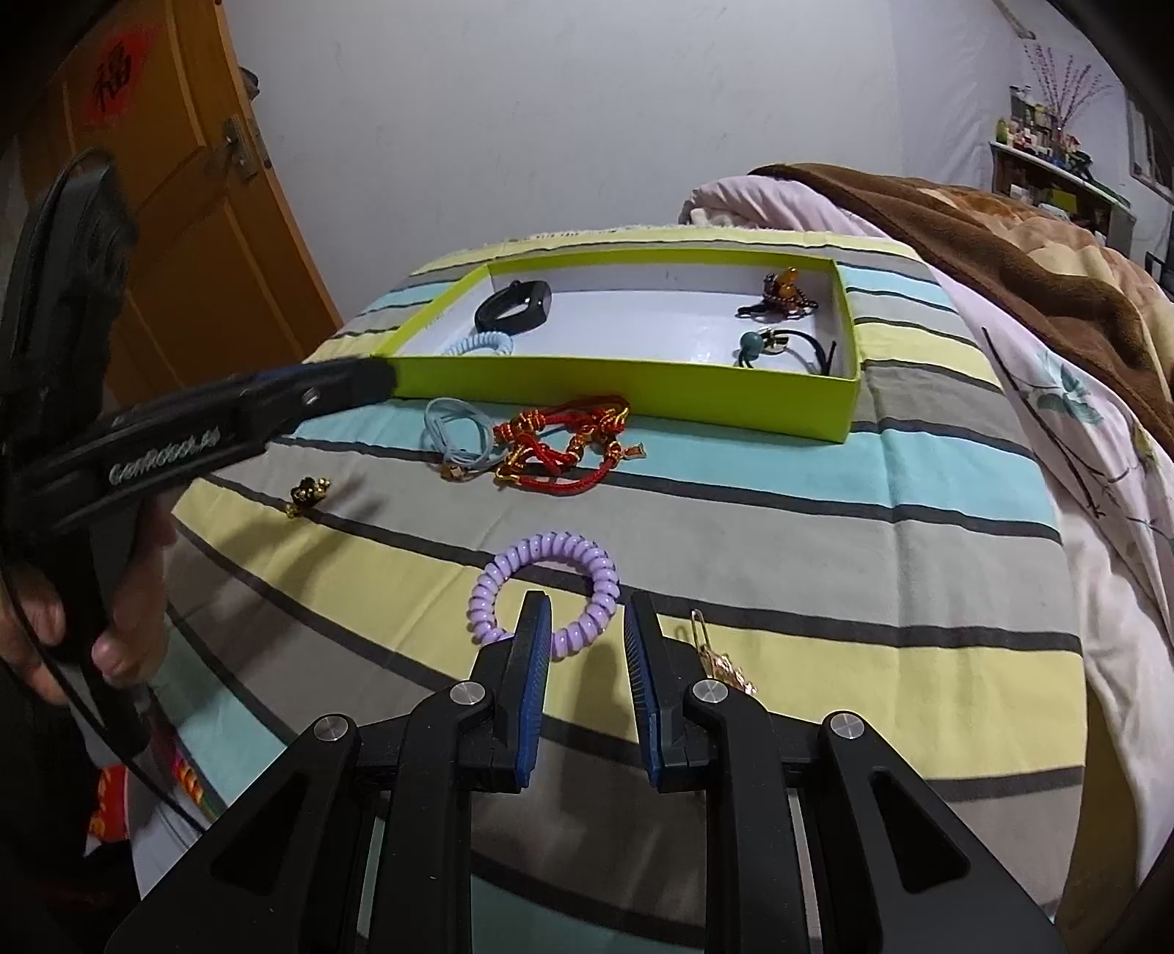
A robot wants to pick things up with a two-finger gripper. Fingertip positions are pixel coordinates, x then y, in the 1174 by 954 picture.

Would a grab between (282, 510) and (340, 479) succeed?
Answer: No

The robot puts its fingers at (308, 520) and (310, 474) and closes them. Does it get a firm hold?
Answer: Yes

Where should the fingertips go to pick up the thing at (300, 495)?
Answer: [[305, 471], [313, 524]]

